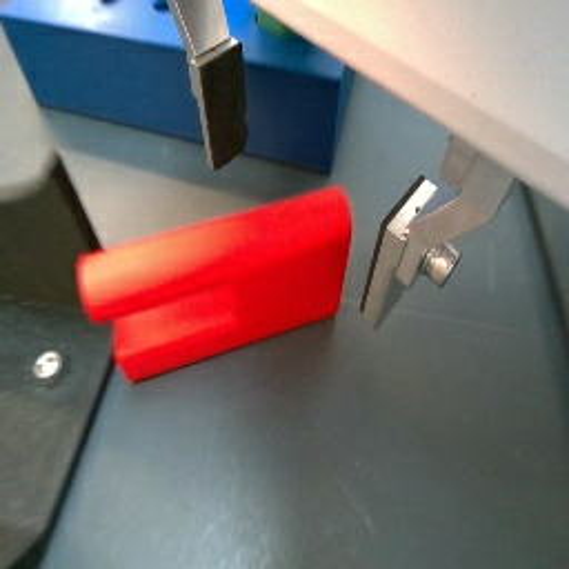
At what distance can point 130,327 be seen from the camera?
0.144 metres

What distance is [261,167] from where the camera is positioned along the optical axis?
226 millimetres

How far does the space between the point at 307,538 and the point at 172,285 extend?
8.7 centimetres

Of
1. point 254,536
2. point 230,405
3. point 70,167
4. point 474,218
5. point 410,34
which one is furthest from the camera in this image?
point 70,167

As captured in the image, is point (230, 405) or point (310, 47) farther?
point (310, 47)

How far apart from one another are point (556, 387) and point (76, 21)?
0.997 feet

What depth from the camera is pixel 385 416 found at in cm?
15.0

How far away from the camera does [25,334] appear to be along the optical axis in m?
0.162

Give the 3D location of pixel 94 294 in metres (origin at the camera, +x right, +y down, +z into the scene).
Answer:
(-0.064, 0.003, 0.120)

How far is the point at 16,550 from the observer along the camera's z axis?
11.7 cm

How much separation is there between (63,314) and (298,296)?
0.115 m

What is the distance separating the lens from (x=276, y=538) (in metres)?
0.129

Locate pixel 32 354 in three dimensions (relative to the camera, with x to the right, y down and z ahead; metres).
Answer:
(-0.112, 0.024, 0.157)

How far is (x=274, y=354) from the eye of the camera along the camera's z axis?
0.164m

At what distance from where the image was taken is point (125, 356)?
0.463 ft

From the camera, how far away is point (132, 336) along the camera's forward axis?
14.3 cm

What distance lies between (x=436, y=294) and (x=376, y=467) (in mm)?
77

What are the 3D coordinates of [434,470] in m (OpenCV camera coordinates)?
(0.063, 0.057, 0.140)

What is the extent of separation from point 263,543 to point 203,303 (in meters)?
0.074

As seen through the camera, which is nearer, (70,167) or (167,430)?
(167,430)

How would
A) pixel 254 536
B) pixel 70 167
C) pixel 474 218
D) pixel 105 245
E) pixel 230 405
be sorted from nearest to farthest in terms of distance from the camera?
pixel 474 218, pixel 254 536, pixel 230 405, pixel 105 245, pixel 70 167

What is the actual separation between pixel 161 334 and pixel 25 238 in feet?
0.200

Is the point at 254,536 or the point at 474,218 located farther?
the point at 254,536
